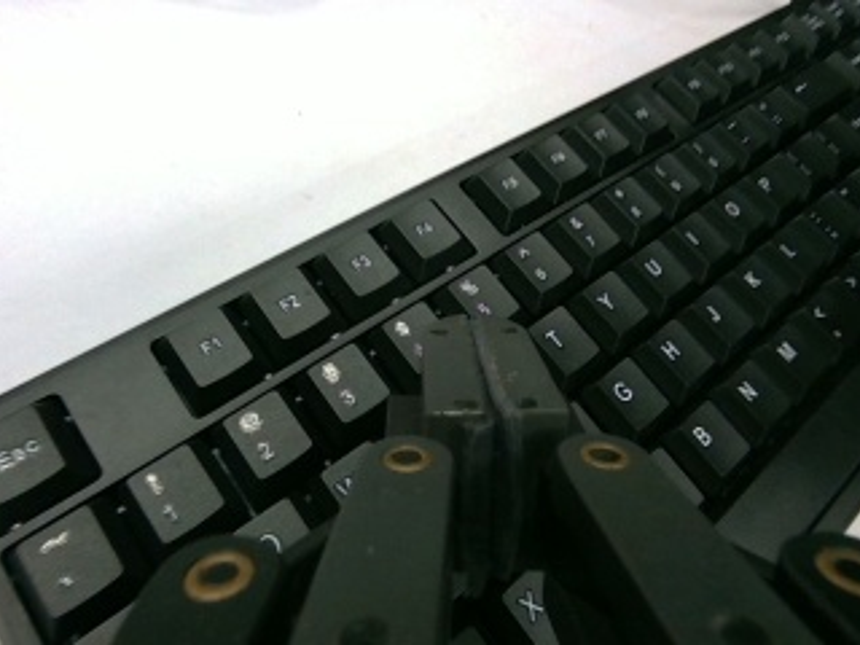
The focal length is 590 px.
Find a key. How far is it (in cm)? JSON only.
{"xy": [25, 463], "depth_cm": 10.2}
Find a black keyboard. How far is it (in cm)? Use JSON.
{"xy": [724, 235], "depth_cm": 16.4}
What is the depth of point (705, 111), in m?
0.187
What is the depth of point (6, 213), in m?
0.148
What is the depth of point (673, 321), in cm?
14.5
